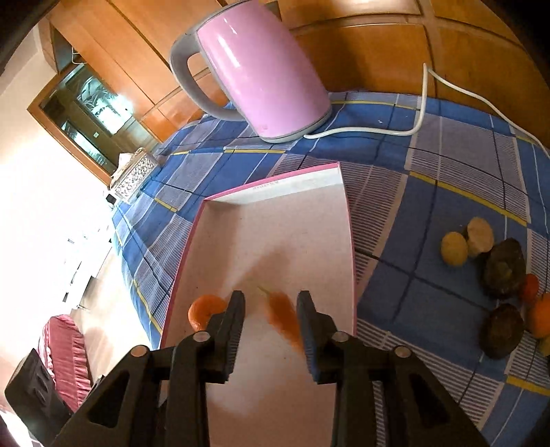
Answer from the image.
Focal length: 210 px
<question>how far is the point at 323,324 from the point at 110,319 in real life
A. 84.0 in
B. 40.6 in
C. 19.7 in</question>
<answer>A</answer>
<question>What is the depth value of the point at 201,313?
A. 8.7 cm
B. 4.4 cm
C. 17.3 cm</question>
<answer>C</answer>
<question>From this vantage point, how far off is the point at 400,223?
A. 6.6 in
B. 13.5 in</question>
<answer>A</answer>
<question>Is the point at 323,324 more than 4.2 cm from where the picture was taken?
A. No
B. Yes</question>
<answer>B</answer>
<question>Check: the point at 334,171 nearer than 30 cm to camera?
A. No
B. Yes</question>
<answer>B</answer>
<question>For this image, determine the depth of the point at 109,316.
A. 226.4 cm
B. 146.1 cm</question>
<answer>B</answer>
